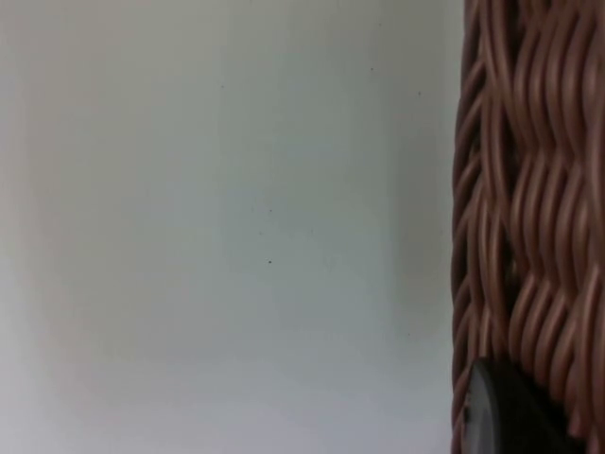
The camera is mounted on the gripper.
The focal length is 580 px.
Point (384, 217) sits 319 millimetres from the camera.
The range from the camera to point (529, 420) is 89 millimetres.
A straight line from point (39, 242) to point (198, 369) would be 94 millimetres long.
